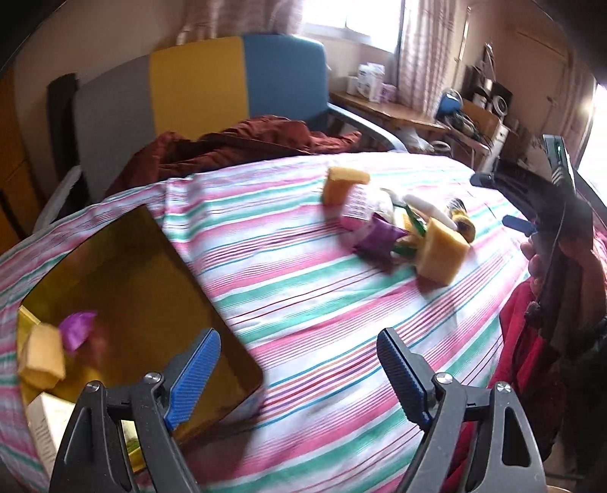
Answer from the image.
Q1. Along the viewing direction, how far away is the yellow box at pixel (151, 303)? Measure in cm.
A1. approx. 23 cm

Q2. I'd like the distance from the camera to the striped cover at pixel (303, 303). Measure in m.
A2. approx. 0.24 m

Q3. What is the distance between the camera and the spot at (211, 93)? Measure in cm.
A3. approx. 68 cm

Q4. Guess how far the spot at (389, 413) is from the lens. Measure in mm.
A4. approx. 169 mm

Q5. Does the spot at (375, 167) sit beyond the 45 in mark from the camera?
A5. no

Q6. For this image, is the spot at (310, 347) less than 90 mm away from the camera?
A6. no

